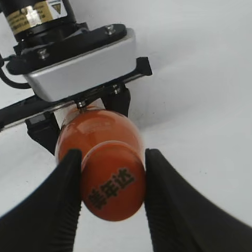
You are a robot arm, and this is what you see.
closest to lens, the spot at (176, 147) or the cap located at (113, 186): the cap located at (113, 186)
the spot at (28, 29) range from camera: 198 mm
distance from camera to the spot at (104, 91): 235 mm
the spot at (237, 112) rearward offset from the spot at (68, 197): 298 mm
Euclidean distance the spot at (236, 37) to the cap located at (113, 186): 351 mm
d(the spot at (176, 147), the spot at (78, 152)): 274 mm
